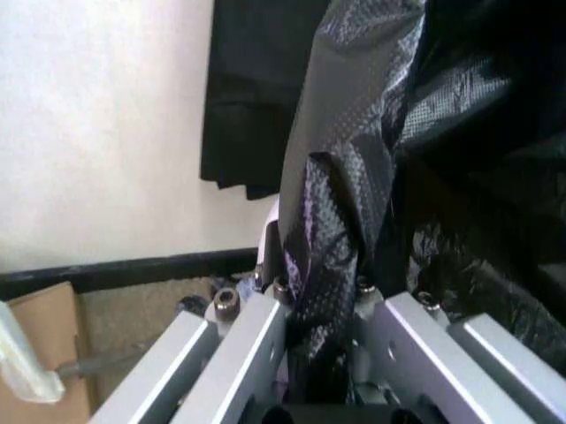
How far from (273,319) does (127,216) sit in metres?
0.407

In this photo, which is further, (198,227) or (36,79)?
(198,227)

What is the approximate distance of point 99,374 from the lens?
0.413m

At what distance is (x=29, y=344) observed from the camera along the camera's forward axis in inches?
14.37

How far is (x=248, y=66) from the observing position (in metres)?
0.292

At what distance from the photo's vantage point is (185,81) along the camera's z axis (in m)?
0.328

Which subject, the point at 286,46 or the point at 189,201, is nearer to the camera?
the point at 286,46

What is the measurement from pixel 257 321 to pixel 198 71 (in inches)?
11.79

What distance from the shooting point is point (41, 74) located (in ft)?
0.916

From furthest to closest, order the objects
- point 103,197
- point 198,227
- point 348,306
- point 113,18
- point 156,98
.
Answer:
point 198,227
point 103,197
point 156,98
point 113,18
point 348,306

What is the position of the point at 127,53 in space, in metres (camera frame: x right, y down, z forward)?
(-0.157, -0.124, 0.290)

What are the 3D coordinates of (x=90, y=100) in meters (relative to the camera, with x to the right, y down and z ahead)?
(-0.207, -0.094, 0.308)

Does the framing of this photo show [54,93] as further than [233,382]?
Yes

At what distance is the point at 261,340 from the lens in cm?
7.3

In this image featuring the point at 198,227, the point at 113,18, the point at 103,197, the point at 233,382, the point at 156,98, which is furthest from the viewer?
the point at 198,227

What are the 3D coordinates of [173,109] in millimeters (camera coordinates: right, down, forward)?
(-130, -95, 344)

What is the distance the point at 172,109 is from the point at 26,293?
319mm

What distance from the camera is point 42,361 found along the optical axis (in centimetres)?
35.7

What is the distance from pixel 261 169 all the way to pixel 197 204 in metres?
0.133

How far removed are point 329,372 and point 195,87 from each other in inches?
12.25

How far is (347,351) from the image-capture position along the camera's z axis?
89mm

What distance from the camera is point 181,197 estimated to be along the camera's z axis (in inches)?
16.84

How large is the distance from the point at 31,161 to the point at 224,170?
0.220 metres
